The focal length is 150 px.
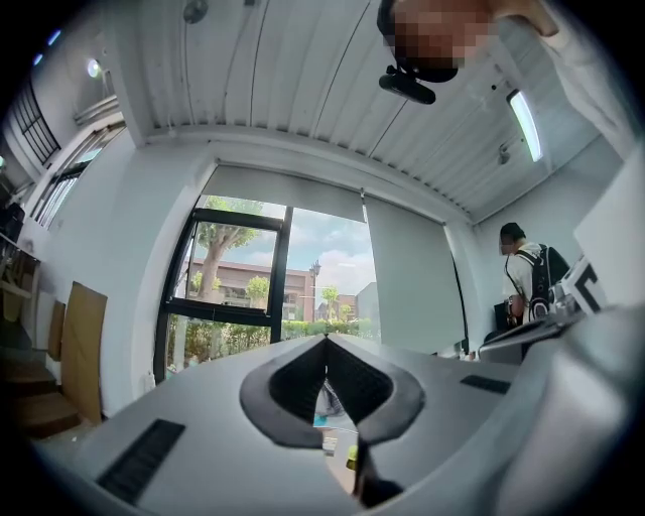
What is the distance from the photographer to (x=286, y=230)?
132.4 centimetres

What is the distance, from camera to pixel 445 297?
1.627 meters

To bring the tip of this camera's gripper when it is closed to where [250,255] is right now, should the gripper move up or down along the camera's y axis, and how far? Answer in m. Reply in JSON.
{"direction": "up", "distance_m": 0.088}

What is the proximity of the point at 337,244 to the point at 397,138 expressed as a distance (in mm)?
1441

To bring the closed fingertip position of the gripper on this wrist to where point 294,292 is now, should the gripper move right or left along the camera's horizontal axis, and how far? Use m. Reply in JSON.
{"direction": "left", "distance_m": 0.235}

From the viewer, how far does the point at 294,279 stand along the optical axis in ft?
4.057

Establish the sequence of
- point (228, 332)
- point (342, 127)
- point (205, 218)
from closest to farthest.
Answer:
point (228, 332) → point (205, 218) → point (342, 127)

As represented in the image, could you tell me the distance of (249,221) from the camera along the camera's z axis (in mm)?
1280

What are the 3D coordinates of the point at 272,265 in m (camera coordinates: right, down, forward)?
(-0.402, 0.048, 1.180)

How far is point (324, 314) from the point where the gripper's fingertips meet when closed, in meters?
1.179

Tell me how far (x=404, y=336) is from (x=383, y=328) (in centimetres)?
27.1

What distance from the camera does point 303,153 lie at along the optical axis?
1.447 m

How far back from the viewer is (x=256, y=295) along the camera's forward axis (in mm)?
1131

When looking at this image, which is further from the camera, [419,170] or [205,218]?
[419,170]

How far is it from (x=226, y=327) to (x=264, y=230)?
0.889 m

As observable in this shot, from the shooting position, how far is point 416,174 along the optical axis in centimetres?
179.2

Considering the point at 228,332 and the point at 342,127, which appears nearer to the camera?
the point at 228,332

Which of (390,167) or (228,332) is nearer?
(228,332)

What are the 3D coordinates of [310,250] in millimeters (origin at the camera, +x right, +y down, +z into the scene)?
(-108, -82, 1362)

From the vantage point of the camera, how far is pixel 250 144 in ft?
4.228

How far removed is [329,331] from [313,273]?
19.71 inches

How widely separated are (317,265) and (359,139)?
1.498m

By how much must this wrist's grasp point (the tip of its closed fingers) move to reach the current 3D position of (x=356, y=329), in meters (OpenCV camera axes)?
(0.284, 0.556, 1.136)

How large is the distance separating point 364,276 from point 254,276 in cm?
98.5

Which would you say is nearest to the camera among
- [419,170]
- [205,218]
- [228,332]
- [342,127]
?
[228,332]

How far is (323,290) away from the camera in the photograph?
1.274 m

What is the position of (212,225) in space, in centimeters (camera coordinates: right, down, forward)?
(-102.7, -31.9, 121.4)
